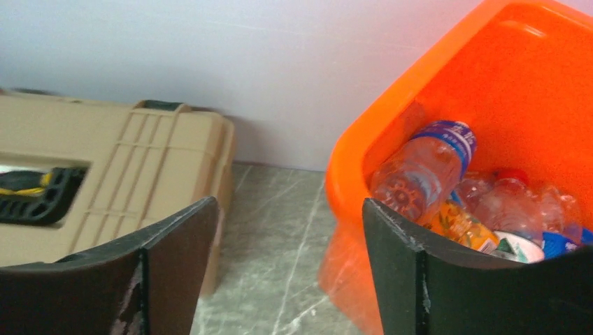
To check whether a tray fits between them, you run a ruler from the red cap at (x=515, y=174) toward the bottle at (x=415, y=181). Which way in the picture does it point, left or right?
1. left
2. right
1
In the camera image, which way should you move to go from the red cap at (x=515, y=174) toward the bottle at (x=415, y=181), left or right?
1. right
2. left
2
